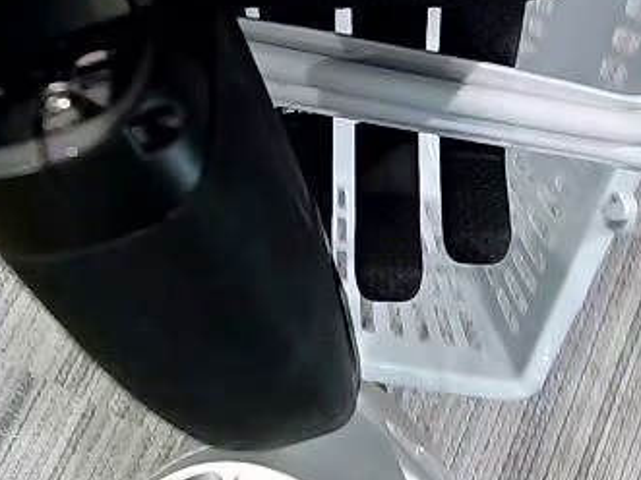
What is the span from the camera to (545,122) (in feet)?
0.33

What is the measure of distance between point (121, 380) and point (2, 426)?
2.262 ft

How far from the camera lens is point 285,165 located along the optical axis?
70 mm

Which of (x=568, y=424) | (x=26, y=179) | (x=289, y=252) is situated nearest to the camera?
(x=26, y=179)

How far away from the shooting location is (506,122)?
103mm

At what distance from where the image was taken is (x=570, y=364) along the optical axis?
24.33 inches

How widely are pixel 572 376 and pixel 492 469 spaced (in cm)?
12.7

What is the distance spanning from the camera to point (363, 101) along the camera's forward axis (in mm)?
100

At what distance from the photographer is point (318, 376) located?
0.09 m

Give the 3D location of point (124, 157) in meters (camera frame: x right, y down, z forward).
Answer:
(-0.017, -0.007, 0.053)

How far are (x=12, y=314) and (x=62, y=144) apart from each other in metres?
0.72

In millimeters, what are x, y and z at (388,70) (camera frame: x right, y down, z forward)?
(12, -30, 99)

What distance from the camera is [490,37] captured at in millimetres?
104

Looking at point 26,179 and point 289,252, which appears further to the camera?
point 289,252

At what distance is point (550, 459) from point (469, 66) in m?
0.61

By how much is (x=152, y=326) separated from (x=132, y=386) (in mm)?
16

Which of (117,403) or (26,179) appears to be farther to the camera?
(117,403)

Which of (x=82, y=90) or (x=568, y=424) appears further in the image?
(x=568, y=424)

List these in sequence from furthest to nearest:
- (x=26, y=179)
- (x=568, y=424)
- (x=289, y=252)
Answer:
1. (x=568, y=424)
2. (x=289, y=252)
3. (x=26, y=179)

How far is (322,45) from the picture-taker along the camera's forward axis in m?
0.10

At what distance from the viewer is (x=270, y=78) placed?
3.97 inches

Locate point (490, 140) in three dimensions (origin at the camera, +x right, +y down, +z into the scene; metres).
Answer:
(0.033, -0.019, 0.108)
